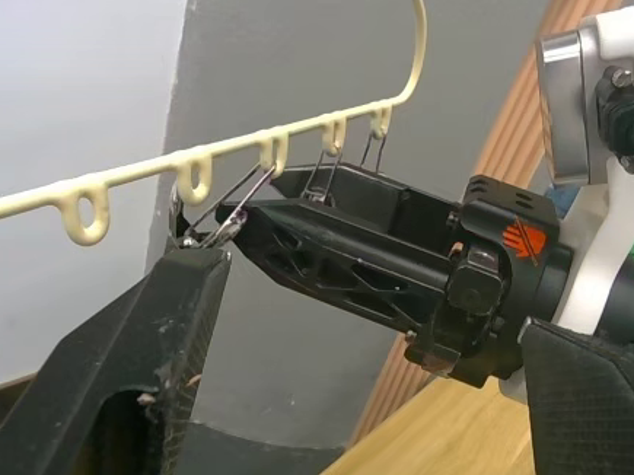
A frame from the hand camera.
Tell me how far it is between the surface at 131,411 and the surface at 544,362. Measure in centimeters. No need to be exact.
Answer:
about 7 centimeters
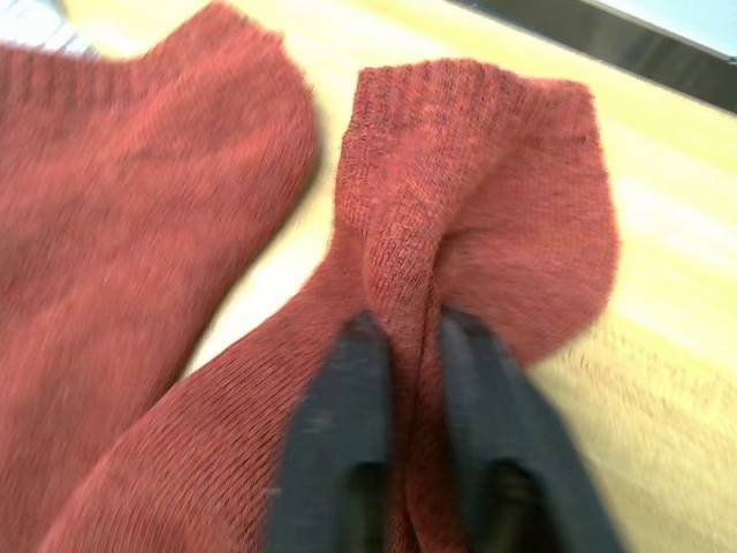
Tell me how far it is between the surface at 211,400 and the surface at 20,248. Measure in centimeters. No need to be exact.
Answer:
about 7 centimeters
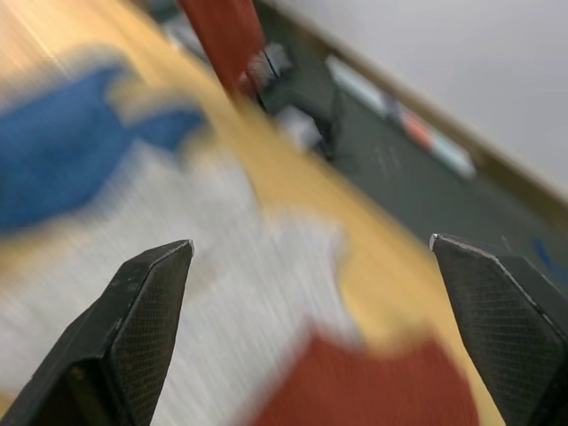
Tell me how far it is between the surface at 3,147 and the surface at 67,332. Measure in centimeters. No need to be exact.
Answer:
about 29 centimeters
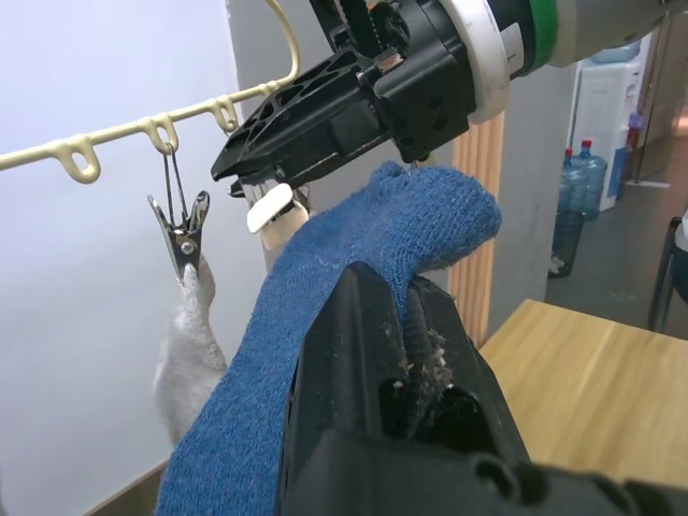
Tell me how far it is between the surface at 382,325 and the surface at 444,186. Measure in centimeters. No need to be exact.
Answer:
about 5 centimeters
